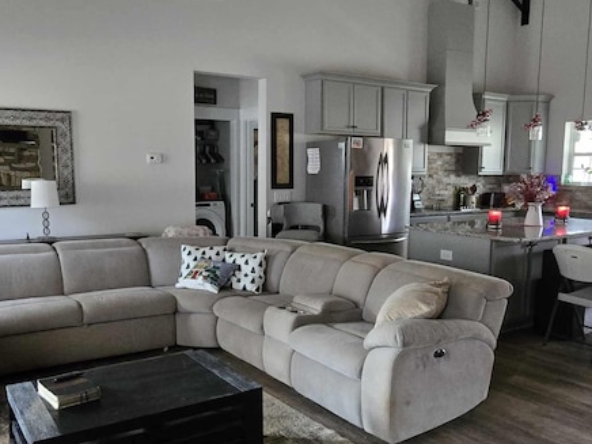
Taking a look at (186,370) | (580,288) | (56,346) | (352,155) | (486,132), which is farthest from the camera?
(486,132)

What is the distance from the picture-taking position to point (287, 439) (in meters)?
3.12

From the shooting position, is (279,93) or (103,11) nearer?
(103,11)

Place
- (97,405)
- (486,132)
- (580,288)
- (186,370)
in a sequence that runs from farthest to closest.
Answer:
(486,132) > (580,288) > (186,370) > (97,405)

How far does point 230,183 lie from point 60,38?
2807mm

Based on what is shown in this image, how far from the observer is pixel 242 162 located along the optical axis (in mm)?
7374

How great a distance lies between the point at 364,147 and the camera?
6.56 metres

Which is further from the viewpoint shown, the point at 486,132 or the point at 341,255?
the point at 486,132

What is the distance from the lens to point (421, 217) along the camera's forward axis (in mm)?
7510

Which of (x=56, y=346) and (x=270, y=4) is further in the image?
(x=270, y=4)

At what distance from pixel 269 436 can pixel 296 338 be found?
62cm

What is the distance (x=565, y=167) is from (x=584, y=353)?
4.64 m

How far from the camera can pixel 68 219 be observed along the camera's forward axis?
17.9ft

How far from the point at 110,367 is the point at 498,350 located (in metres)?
3.09

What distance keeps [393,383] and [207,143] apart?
16.8 ft

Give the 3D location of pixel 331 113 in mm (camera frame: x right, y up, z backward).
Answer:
(410, 1244, -6813)

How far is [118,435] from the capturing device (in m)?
2.36

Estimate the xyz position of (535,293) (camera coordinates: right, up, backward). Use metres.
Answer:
(2.11, -0.64, -5.24)

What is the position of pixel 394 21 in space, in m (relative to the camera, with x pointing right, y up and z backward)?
(1.25, 2.56, -7.61)

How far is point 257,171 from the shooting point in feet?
23.7

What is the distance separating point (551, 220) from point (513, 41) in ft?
12.9

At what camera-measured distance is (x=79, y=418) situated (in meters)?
2.36

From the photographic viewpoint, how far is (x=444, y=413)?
10.7 ft
